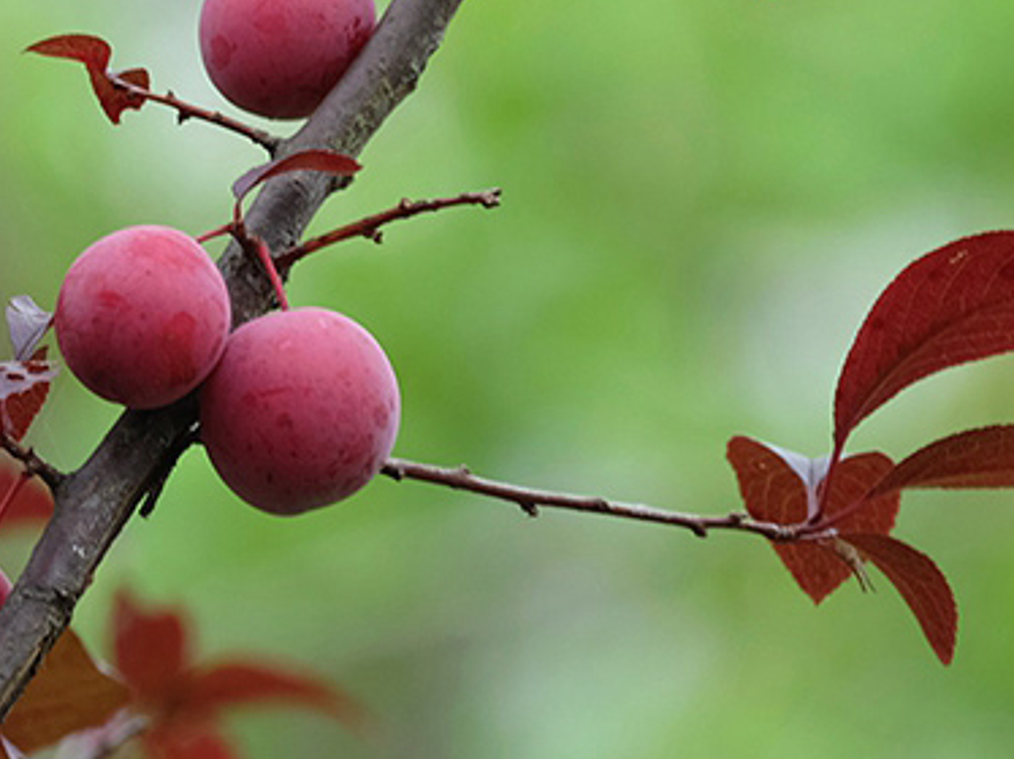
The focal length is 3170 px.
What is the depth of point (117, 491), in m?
0.446
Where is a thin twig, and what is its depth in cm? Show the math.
Position in the image: (595, 505)
Opposite edges: (383, 473), (822, 532)
Apparent size = √((822 − 383)² + (532 − 473)²) = 443 px
Real size ≈ 6.4 cm
Distance = focal length × real size / apparent size = 3170 × 6.4 / 443 = 45.8 cm
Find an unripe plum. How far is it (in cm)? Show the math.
Position in the image: (296, 410)
Opposite edges: (245, 502), (351, 318)
Apparent size = √((351 − 245)² + (502 − 318)²) = 212 px
Real size ≈ 2.9 cm
Distance = focal length × real size / apparent size = 3170 × 2.9 / 212 = 43.4 cm
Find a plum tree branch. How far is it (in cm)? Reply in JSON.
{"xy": [299, 191], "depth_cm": 46.8}
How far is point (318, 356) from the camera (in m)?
0.440
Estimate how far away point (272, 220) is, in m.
0.469
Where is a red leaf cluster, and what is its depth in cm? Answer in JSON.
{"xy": [982, 459], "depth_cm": 49.5}
